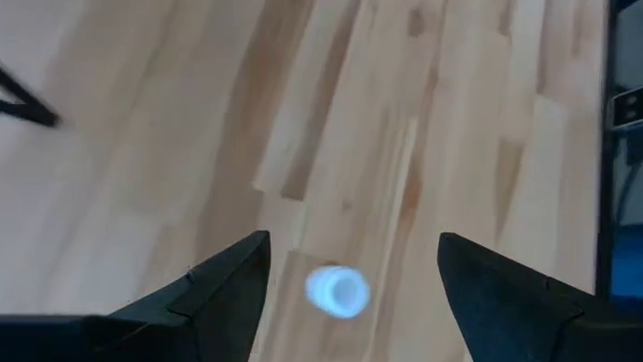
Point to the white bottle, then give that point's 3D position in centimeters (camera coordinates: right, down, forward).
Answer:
(336, 290), at (1.1, 7.7, 24.3)

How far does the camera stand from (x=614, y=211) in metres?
0.379

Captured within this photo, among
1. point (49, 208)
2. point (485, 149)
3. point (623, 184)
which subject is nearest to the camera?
point (49, 208)

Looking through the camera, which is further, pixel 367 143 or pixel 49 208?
pixel 367 143

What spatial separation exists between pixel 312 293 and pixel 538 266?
0.778ft

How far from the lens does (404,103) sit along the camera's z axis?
34.5cm

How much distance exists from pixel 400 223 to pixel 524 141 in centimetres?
17.6

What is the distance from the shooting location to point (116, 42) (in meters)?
0.292

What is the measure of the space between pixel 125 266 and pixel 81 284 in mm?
31

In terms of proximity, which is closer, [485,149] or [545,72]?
[485,149]

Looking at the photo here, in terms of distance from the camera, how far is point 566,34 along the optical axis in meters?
0.418

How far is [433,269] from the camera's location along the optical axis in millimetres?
319

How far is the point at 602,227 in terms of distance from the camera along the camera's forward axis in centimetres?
37.2

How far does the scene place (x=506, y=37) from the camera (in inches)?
15.48

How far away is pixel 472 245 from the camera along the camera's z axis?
9.3 centimetres

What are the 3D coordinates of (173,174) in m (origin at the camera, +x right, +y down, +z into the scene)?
(-0.120, -0.005, 0.283)

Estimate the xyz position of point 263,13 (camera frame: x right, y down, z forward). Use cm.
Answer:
(-5.4, -15.6, 32.8)

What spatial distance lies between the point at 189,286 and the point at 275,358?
238 mm
